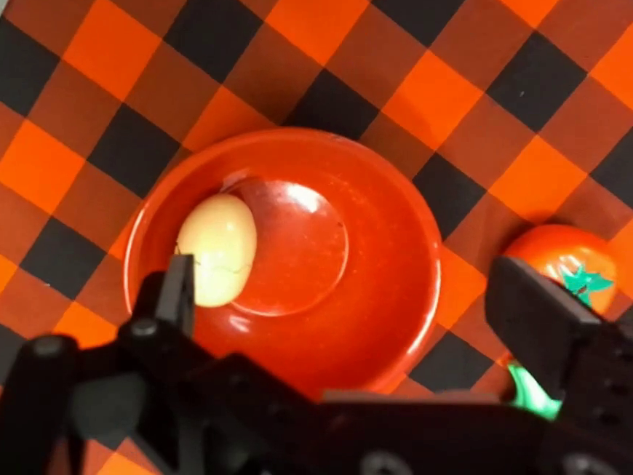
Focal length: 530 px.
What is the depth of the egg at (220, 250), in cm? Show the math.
True span: about 5.6 cm
Opposite edges: (200, 203), (238, 294)
Span in the image = sqrt((238 - 200)^2 + (294 - 203)^2) = 99 px
Distance = focal length * true span / span in the image = 530 * 5.6 / 99 = 30.0 cm
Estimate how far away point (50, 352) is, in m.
0.104
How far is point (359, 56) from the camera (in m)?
0.293
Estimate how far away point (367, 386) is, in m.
0.294
